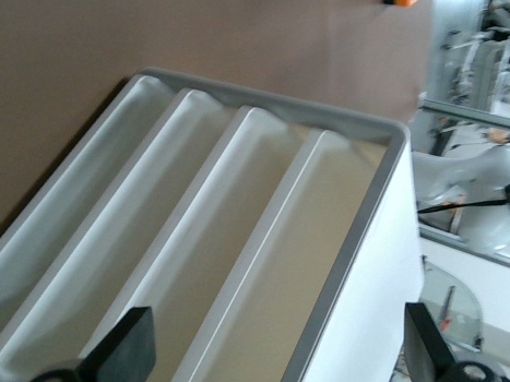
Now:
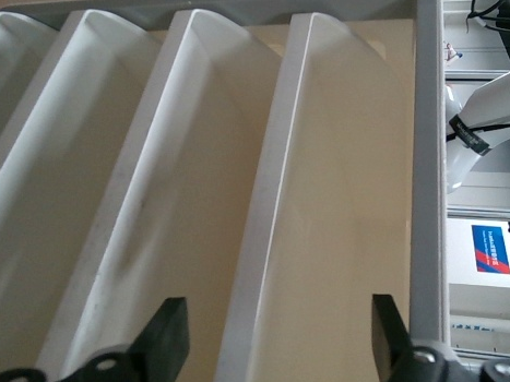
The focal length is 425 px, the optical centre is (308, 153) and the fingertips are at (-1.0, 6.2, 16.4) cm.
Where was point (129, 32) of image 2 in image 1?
[214, 105]
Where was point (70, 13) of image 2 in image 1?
[182, 89]
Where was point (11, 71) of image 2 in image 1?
[141, 113]
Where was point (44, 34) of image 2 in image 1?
[165, 91]
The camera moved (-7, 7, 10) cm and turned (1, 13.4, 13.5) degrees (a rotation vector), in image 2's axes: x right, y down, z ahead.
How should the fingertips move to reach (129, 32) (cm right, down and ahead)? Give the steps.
Same point in image 1: (214, 105)
Lens distortion: small
Without the rotation = (214, 105) rotated by (-1, -13.4, -13.5) degrees = (94, 146)
Disparity in y = 146 - 32 = 114 px
Pixels from centre = 146 - 153 = -7 px
Depth = (focal length * move down - pixels from centre * move ahead) / disparity = (425 * 7 - (-7) * 10) / 114 = (2975 - (-70)) / 114 = 3045 / 114 = 26.7 cm
Right of the camera = (x - centre x) * depth / focal length = (129 - 308) * 26.7 / 425 = -11.2 cm
Down from the camera = (y - centre y) * depth / focal length = (32 - 153) * 26.7 / 425 = -7.6 cm
From the fingertips = (right, down, depth) - fingertips = (-11.2, -7.6, 26.7) - (-1.0, 6.2, 16.4) = (-10.2, -13.8, 10.3) cm
Is that point where the fingertips would close? no
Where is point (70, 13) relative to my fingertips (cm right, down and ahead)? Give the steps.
Same point in image 1: (182, 89)
Lens distortion: small
Without the rotation = (182, 89) rotated by (-1, -13.4, -13.5) degrees = (52, 137)
Disparity in y = 137 - 13 = 124 px
Pixels from centre = 137 - 153 = -16 px
Depth = (focal length * move down - pixels from centre * move ahead) / disparity = (425 * 7 - (-16) * 10) / 124 = (2975 - (-160)) / 124 = 3135 / 124 = 25.3 cm
Right of the camera = (x - centre x) * depth / focal length = (70 - 308) * 25.3 / 425 = -14.2 cm
Down from the camera = (y - centre y) * depth / focal length = (13 - 153) * 25.3 / 425 = -8.3 cm
From the fingertips = (right, down, depth) - fingertips = (-14.2, -8.3, 25.3) - (-1.0, 6.2, 16.4) = (-13.2, -14.5, 8.9) cm
Is that point where the fingertips would close? no
